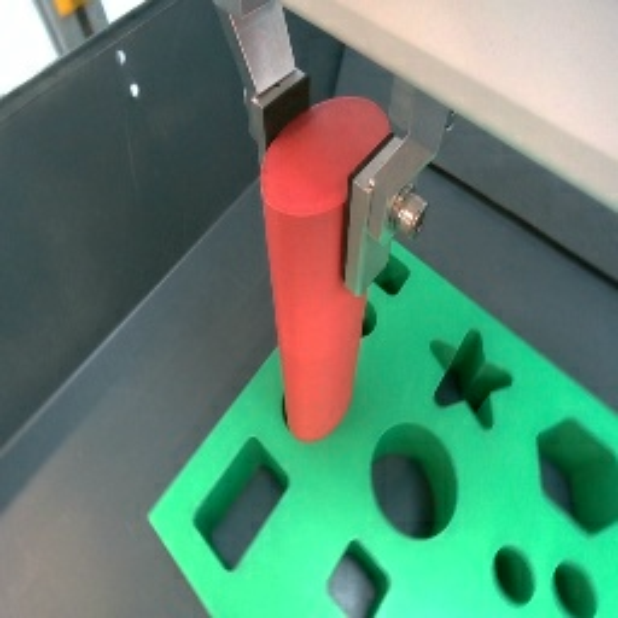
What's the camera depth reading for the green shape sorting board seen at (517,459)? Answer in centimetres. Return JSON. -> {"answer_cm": 23.3}
